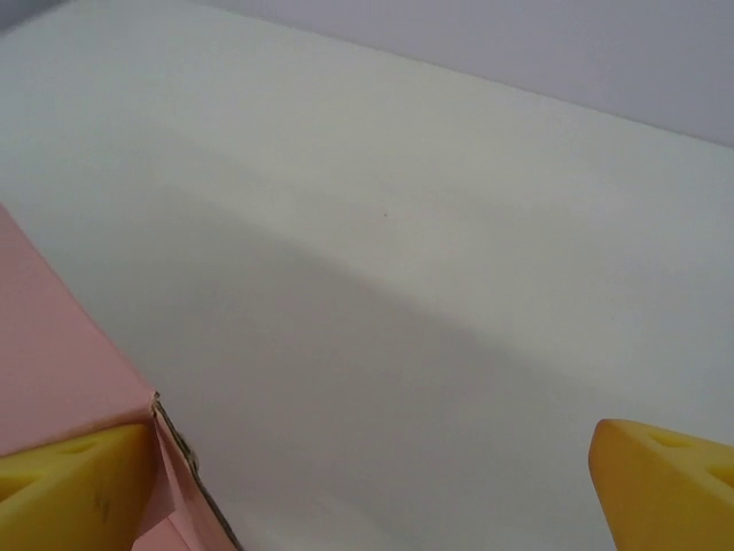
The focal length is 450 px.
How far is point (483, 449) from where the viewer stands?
0.250m

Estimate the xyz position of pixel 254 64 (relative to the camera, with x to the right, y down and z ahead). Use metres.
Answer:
(-0.124, -0.226, 0.480)

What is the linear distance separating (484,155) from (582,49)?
0.416ft

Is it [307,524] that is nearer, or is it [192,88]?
[307,524]

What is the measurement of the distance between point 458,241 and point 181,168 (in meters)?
0.244

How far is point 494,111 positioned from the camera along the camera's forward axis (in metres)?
0.426

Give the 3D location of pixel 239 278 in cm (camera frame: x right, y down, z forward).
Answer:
(-9.3, 0.3, 31.9)

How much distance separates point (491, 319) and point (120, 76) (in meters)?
0.456

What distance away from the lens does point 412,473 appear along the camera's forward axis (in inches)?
9.57

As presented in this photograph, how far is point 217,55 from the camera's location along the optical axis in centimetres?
49.2

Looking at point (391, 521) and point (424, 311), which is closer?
point (391, 521)

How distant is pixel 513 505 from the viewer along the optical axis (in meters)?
0.233

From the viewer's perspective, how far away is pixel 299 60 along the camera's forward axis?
1.586 ft

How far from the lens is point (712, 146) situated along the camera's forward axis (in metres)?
0.393

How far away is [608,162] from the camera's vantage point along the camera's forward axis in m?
0.383

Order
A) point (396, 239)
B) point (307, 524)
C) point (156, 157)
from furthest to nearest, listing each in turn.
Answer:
point (156, 157)
point (396, 239)
point (307, 524)

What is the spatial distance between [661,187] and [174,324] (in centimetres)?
39.0
